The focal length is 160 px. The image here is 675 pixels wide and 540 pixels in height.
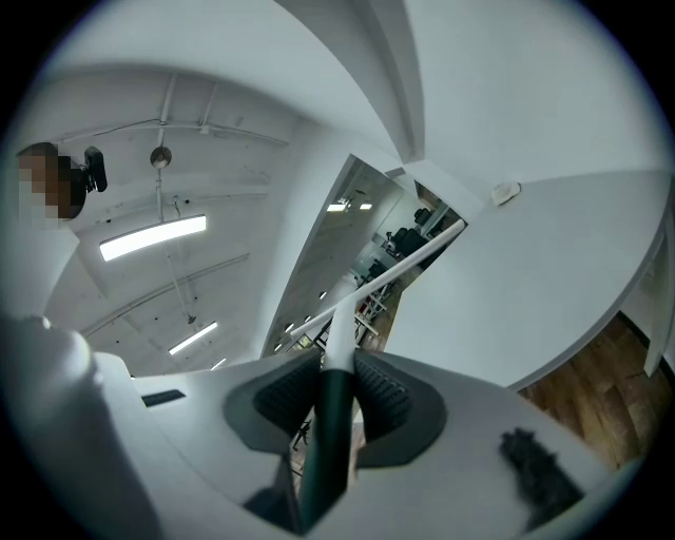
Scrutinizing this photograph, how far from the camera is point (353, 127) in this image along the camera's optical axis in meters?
1.057

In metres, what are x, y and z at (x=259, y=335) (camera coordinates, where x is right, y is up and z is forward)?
(-2.752, -2.215, 4.946)

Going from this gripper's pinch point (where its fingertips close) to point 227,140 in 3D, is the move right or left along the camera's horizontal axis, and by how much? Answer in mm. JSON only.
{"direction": "left", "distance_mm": 1403}

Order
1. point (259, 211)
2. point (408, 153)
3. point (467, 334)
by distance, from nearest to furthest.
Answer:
point (467, 334)
point (408, 153)
point (259, 211)

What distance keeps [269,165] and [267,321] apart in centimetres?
382.9

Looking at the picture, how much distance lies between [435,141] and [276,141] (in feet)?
6.877

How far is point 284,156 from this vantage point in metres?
2.072

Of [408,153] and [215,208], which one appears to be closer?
[408,153]

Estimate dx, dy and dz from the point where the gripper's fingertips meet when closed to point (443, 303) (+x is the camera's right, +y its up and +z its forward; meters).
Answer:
(0.421, -0.073, 0.459)

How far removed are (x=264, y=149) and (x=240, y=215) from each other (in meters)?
1.202

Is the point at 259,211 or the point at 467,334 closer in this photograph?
the point at 467,334

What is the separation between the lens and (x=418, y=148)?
1.075 m

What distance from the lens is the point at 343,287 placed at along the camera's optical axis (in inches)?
213.25

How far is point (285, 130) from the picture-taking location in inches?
67.55

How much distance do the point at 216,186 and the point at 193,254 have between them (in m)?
1.269

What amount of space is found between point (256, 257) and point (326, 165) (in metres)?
2.456

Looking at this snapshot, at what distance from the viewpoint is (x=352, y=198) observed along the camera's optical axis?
430.8 cm

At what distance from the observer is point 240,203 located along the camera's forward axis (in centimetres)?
231.6

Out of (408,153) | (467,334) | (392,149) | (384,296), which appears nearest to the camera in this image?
(467,334)

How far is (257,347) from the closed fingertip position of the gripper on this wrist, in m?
6.980

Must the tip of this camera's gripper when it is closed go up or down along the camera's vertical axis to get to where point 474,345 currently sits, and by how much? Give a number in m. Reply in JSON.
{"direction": "down", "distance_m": 0.121}

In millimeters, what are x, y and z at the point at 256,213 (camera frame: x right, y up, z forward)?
(-1595, 1119, 2762)

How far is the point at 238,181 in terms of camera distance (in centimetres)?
197.3

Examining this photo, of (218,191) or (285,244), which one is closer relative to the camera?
(218,191)

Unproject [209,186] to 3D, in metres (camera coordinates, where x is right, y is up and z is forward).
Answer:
(-1.736, 1.141, 1.618)

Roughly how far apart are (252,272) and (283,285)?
41.32 inches

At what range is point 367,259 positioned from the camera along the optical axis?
5.347 m
